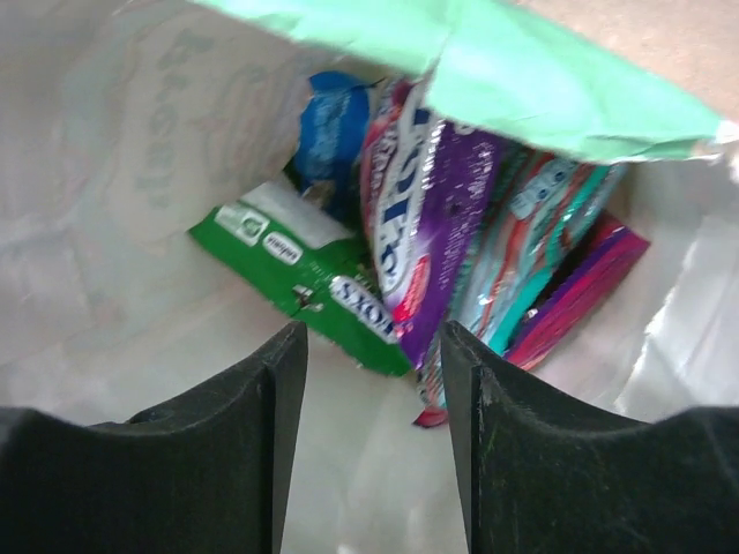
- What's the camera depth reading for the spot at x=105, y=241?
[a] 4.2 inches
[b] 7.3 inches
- b
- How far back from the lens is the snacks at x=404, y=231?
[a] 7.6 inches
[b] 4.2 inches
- a
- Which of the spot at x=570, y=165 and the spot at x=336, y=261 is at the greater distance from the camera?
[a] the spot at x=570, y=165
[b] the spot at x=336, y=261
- b
